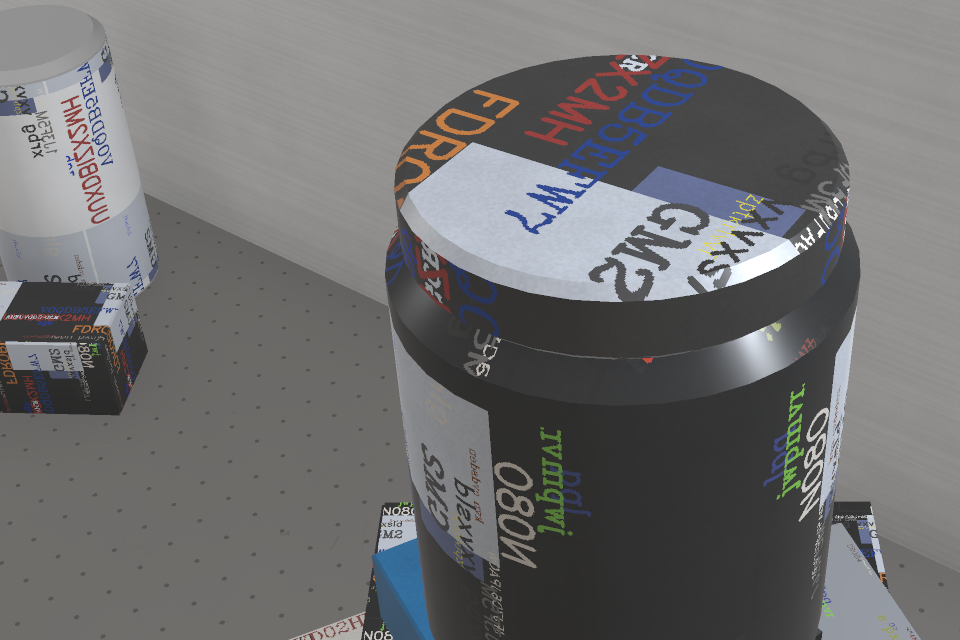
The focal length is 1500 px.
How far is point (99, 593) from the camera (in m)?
0.525
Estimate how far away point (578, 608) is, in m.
0.268
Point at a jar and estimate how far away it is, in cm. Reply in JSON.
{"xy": [623, 352], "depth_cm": 23.4}
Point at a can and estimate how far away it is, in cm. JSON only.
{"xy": [67, 156], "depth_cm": 60.3}
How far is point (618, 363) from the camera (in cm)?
23.8
